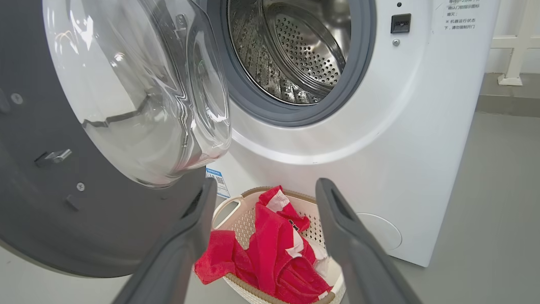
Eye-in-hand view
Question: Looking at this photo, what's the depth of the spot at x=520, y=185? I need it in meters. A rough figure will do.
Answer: Approx. 0.68 meters

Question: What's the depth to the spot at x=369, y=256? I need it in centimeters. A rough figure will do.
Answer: Approx. 7 centimeters

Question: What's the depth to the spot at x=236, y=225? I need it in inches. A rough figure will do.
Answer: Approx. 23 inches

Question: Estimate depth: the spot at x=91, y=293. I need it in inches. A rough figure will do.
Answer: Approx. 24 inches

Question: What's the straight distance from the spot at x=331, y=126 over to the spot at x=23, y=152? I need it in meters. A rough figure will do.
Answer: Approx. 0.42 meters

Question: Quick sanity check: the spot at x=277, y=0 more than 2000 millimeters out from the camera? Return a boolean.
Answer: False

